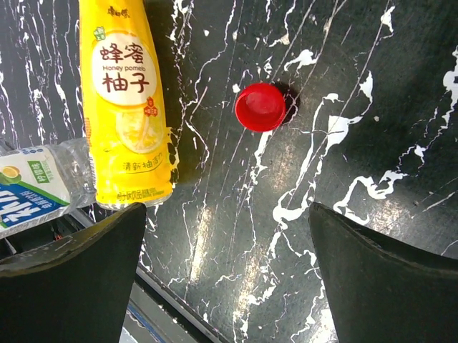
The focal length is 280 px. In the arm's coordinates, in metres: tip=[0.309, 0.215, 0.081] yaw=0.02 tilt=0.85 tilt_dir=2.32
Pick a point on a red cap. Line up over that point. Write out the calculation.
Red cap: pixel (260, 105)
Where the gripper would land: (288, 179)
Gap right in the picture ~ -0.015 m
Gap up in the picture ~ 0.052 m
Picture right, in the arm's axes = (cos(yaw), sin(yaw)) = (cos(0.02), sin(0.02)) = (1.000, 0.020)
Picture up, in the arm's axes = (-sin(yaw), cos(yaw)) = (-0.020, 1.000)
Move = gap right * picture right + gap up * picture up = -0.015 * (1.000, 0.020) + 0.052 * (-0.020, 1.000) = (-0.016, 0.052) m
Goal = tip + move = (0.309, 0.215) + (-0.016, 0.052) = (0.293, 0.267) m
Length of the move = sqrt((-0.016)**2 + 0.052**2) = 0.054 m
Lined up already (within 0.02 m)? 0.054 >= 0.02, so no
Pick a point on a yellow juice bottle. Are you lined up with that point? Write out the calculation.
Yellow juice bottle: pixel (127, 135)
Where the gripper would land: (288, 179)
Gap right in the picture ~ -0.111 m
Gap up in the picture ~ 0.029 m
Picture right, in the arm's axes = (cos(yaw), sin(yaw)) = (cos(0.02), sin(0.02)) = (1.000, 0.020)
Picture up, in the arm's axes = (-sin(yaw), cos(yaw)) = (-0.020, 1.000)
Move = gap right * picture right + gap up * picture up = -0.111 * (1.000, 0.020) + 0.029 * (-0.020, 1.000) = (-0.112, 0.027) m
Goal = tip + move = (0.309, 0.215) + (-0.112, 0.027) = (0.197, 0.242) m
Length of the move = sqrt((-0.112)**2 + 0.027**2) = 0.115 m
Lined up (within 0.02 m)? 0.115 >= 0.02, so no
